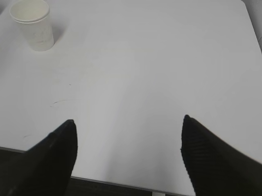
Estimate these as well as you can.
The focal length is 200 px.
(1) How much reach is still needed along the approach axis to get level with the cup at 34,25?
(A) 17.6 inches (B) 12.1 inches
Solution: (B)
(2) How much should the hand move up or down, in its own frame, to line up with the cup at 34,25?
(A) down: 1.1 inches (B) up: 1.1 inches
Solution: (B)
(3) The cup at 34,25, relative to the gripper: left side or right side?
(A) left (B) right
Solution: (A)
